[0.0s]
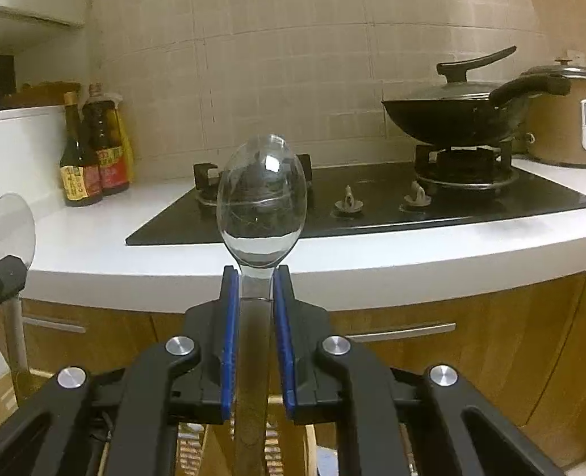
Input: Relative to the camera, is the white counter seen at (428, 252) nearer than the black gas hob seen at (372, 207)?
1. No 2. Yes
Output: 2. Yes
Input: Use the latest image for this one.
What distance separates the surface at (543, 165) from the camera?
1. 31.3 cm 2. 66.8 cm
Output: 2. 66.8 cm
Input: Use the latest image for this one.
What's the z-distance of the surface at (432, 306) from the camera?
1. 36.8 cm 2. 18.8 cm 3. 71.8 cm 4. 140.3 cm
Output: 1. 36.8 cm
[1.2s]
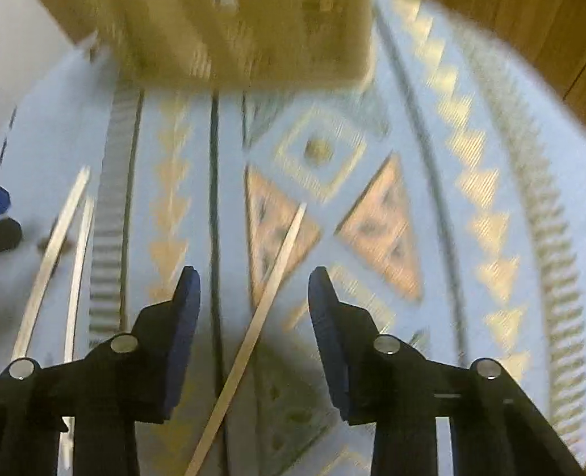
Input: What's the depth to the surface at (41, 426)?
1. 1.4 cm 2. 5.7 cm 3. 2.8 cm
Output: 2. 5.7 cm
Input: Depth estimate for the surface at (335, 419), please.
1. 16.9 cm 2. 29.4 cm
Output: 1. 16.9 cm
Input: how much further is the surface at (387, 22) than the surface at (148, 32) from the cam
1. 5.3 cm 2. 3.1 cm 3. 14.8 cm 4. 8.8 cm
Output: 1. 5.3 cm
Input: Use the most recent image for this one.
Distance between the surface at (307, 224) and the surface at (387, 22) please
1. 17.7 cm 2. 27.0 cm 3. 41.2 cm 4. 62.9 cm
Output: 1. 17.7 cm
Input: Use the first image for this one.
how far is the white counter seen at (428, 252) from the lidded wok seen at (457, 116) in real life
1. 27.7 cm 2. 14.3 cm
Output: 1. 27.7 cm
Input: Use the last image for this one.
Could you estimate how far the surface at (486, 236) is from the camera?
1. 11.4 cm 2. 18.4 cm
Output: 2. 18.4 cm
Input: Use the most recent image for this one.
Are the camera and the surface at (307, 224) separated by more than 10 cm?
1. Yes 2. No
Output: 1. Yes
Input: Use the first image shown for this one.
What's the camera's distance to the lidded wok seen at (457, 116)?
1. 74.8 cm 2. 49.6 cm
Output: 2. 49.6 cm
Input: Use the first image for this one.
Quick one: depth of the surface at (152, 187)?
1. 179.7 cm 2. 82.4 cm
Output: 2. 82.4 cm
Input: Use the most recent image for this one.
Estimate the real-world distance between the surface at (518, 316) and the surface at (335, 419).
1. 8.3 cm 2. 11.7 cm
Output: 2. 11.7 cm
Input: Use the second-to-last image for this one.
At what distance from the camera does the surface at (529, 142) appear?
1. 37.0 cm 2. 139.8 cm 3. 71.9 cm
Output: 3. 71.9 cm
